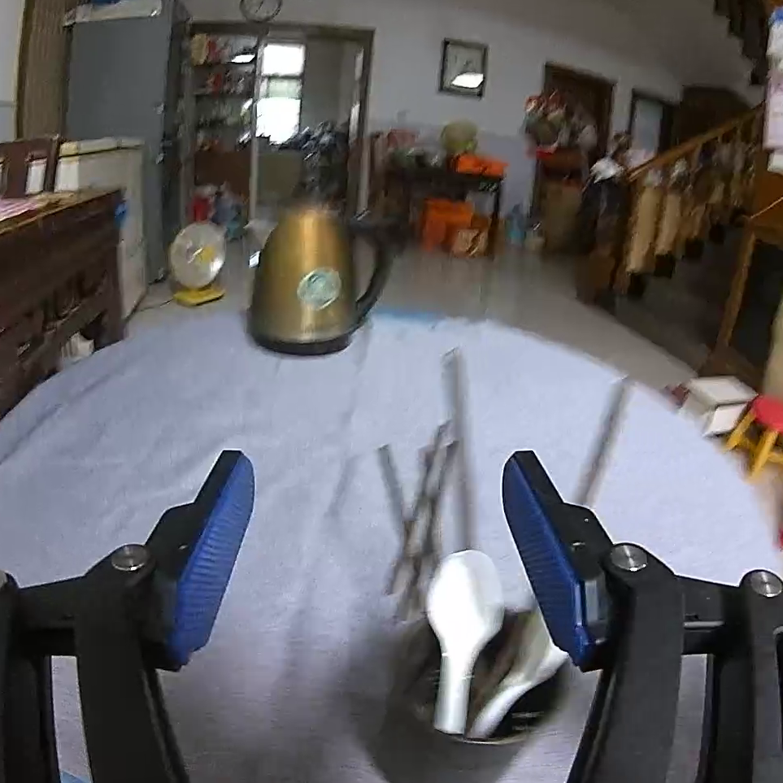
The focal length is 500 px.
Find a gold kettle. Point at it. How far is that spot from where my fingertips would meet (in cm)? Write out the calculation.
Where the fingertips would meet: pixel (372, 460), depth ≈ 13.1 cm
Gold kettle: pixel (304, 307), depth ≈ 67.5 cm
Forward = object depth - fingertip depth = 67.5 - 13.1 = 54.4 cm
Right of the fingertips ≈ -9.4 cm
Down from the fingertips ≈ -6.5 cm
Distance = √(forward² + right² + down²) = √(54.4² + (-9.4)² + (-6.5)²) = 55.6 cm
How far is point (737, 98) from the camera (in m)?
3.96
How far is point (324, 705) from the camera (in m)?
0.23
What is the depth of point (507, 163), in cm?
485.2
